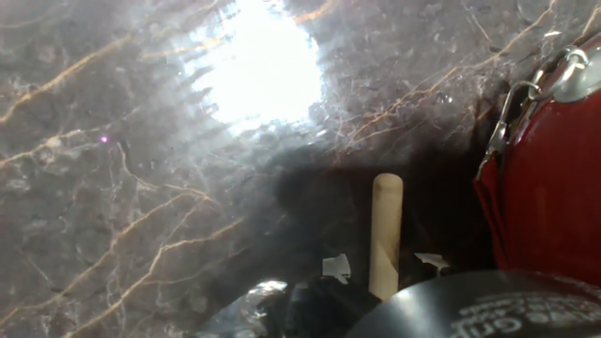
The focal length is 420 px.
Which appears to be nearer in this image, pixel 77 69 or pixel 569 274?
pixel 569 274

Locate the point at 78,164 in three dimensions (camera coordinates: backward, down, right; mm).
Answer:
(-214, -4, -115)

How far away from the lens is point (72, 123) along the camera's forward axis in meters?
0.212

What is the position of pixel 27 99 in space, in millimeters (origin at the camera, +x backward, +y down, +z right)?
(-209, -35, -137)

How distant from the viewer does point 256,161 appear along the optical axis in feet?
0.721

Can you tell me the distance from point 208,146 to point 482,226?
0.499ft

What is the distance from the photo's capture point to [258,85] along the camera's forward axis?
21.6 centimetres

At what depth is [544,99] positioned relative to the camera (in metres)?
0.179

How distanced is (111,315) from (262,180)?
10.7cm

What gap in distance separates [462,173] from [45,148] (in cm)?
21.4

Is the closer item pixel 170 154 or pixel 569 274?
pixel 569 274

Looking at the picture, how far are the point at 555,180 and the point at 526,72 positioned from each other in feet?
0.276

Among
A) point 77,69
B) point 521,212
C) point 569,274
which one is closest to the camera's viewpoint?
point 569,274

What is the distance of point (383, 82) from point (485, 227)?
97 mm

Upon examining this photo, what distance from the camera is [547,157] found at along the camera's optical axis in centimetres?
17.1

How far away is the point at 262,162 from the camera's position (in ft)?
0.722

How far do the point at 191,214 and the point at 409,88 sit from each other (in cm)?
13.1

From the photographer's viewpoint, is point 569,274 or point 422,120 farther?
point 422,120

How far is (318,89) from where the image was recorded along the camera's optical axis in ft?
0.714

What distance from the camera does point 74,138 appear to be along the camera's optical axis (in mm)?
213

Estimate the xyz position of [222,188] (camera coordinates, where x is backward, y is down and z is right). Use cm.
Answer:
(-22.0, 0.9, -4.4)

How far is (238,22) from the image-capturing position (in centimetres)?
21.1

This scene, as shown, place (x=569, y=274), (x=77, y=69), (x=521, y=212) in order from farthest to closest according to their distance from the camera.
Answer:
(x=77, y=69) > (x=521, y=212) > (x=569, y=274)
